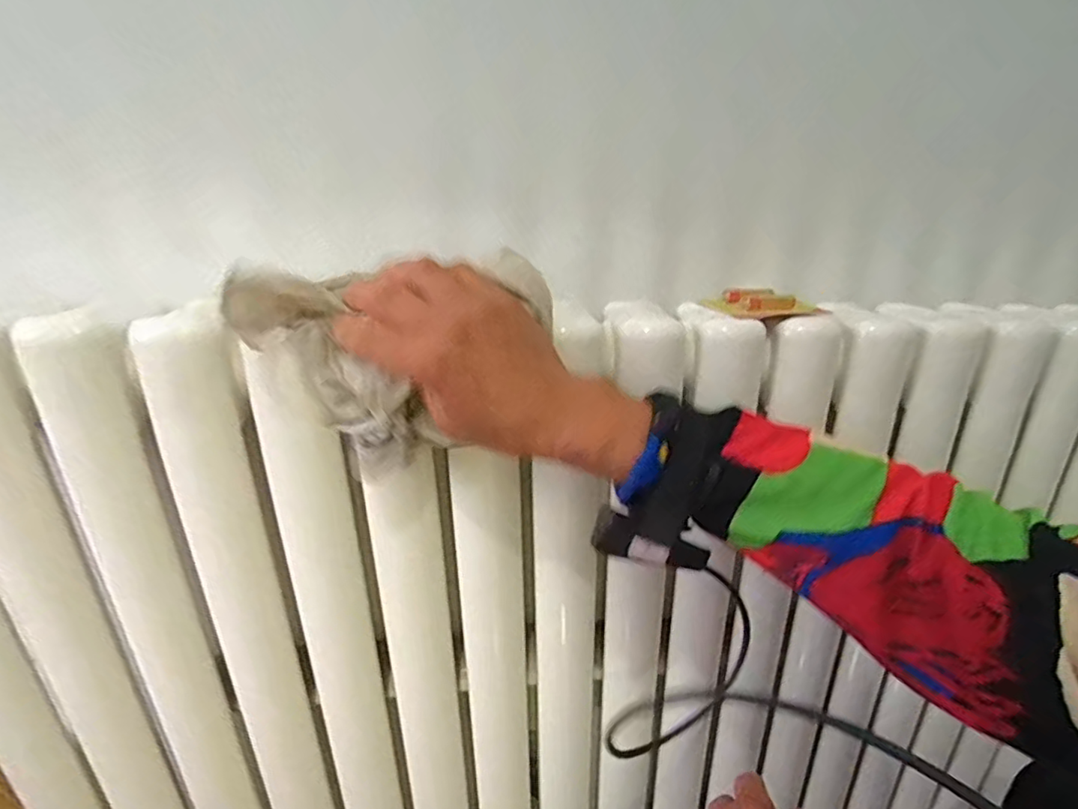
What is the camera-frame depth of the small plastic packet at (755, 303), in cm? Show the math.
Edges: (702, 303), (822, 311)
Actual size across the view: about 9.1 cm
Size in the image = sqrt((822 - 702)^2 + (311 - 303)^2) = 120 px
Focal length: about 580 px
Depth = focal length * actual size / size in the image = 580 * 9.1 / 120 = 44.0 cm
